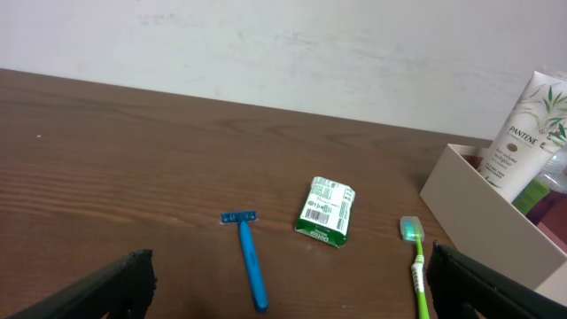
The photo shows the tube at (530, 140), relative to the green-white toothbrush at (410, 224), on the right.
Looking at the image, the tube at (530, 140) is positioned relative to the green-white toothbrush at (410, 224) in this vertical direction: up.
